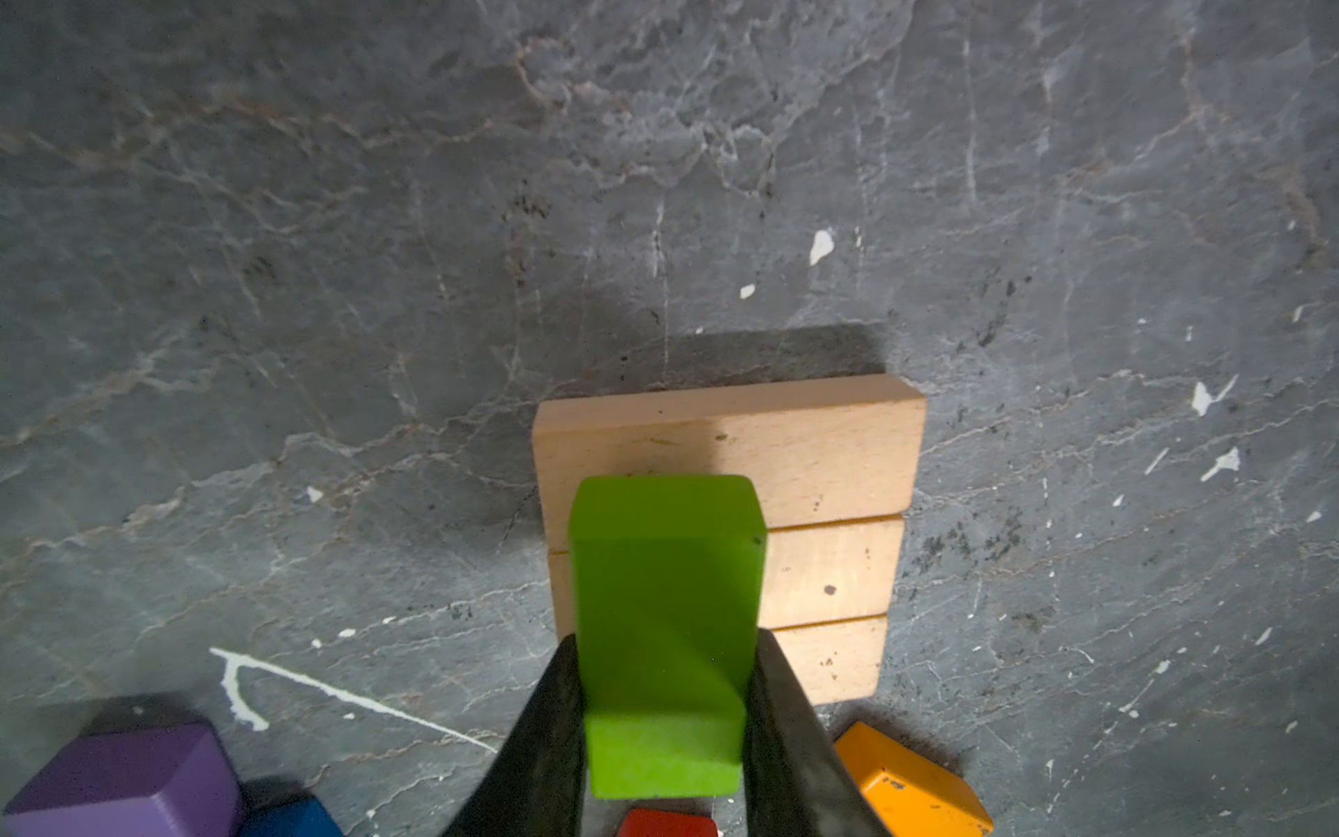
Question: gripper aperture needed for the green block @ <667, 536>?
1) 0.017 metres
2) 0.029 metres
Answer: 2

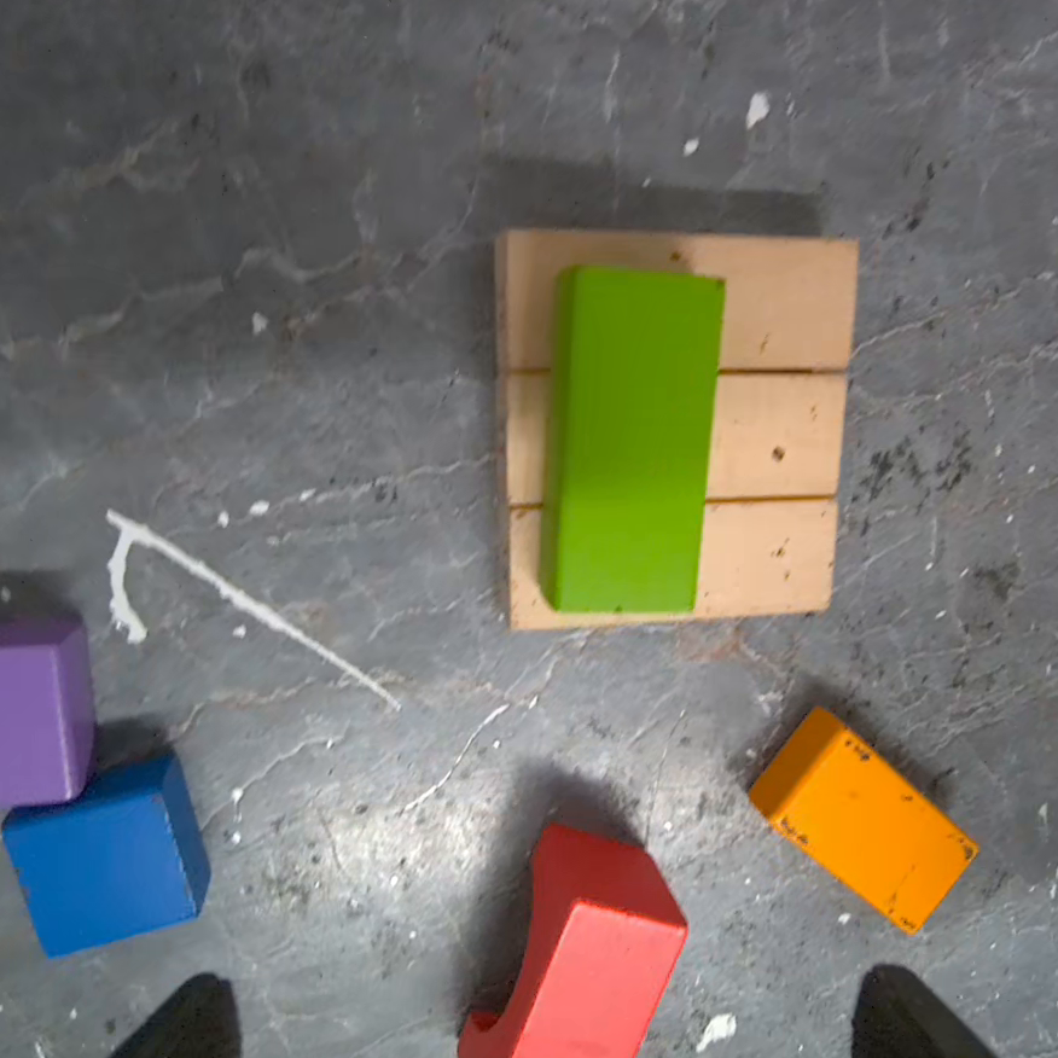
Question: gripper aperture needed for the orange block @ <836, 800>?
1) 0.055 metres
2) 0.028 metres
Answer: 2

